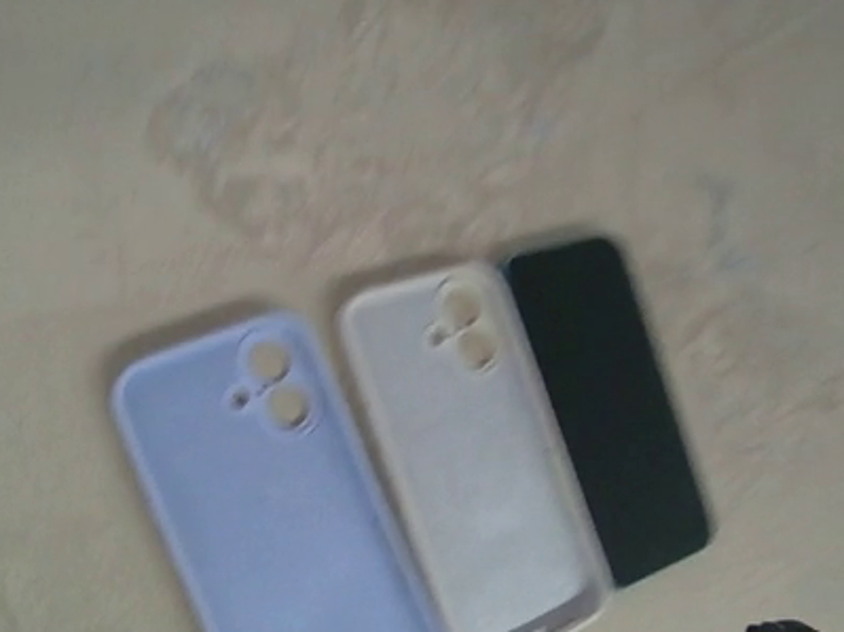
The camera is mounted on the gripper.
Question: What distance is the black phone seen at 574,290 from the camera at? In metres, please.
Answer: 0.358 metres.

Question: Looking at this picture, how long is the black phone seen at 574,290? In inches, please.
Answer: 5.7 inches.

